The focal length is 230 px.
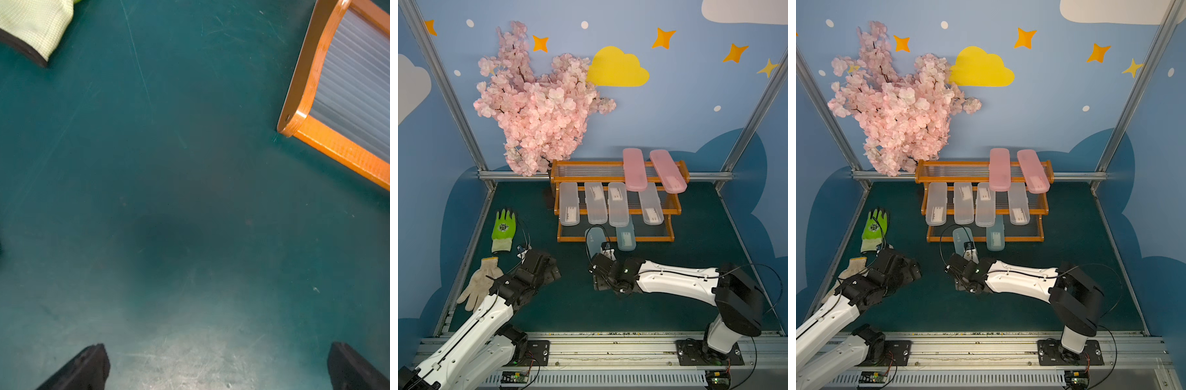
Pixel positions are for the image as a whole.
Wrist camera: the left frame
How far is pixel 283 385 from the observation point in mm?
178

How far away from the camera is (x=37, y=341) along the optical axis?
161 millimetres

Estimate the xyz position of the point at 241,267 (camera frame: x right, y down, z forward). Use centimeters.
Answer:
(4.0, 5.9, 19.1)

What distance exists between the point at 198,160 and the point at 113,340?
14.4 cm

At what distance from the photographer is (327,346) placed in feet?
0.623

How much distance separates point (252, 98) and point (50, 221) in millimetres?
195

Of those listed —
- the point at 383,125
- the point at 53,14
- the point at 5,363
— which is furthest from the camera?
the point at 383,125

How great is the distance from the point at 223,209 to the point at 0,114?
0.580ft

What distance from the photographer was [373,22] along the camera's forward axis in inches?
10.10

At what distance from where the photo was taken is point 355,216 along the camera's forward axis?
8.61 inches

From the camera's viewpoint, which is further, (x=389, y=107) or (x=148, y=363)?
(x=389, y=107)

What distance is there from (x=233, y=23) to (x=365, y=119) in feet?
0.542

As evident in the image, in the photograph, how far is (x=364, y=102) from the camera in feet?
0.777

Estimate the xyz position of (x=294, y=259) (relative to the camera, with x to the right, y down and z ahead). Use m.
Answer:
(0.092, 0.056, 0.200)

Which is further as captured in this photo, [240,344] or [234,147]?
[234,147]

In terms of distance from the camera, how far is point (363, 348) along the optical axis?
19.4cm

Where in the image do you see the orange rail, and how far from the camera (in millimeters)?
[368, 164], 207 millimeters

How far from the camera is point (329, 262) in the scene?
0.205m
